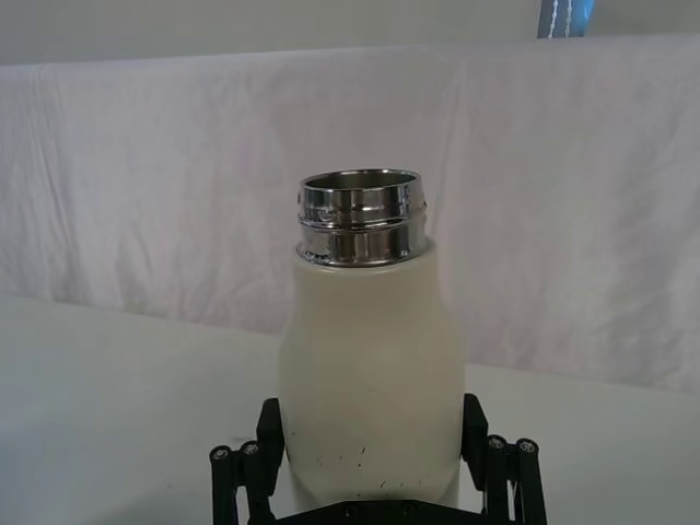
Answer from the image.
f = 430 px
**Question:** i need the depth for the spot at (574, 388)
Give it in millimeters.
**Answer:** around 393 mm

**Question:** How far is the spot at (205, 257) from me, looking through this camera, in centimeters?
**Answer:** around 57.3 cm

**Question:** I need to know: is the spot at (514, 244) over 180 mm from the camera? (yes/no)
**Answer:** yes

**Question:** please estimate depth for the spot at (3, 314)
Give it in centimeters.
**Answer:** around 56.0 cm

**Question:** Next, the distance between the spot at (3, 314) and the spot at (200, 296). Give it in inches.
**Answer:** around 9.8 in

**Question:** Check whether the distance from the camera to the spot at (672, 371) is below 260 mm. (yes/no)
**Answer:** no

